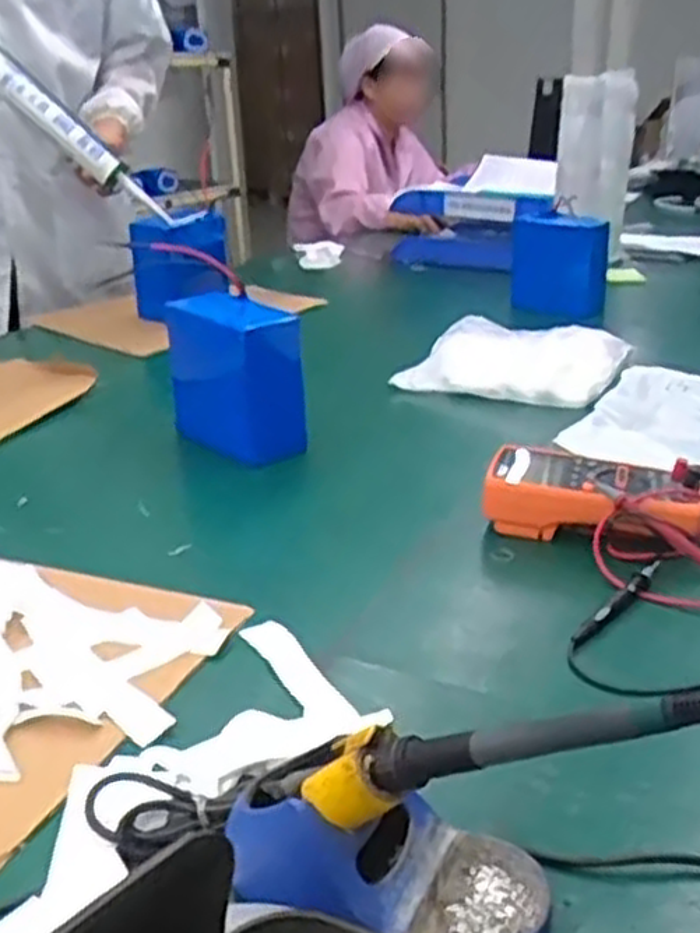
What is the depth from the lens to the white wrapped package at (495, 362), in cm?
119.8
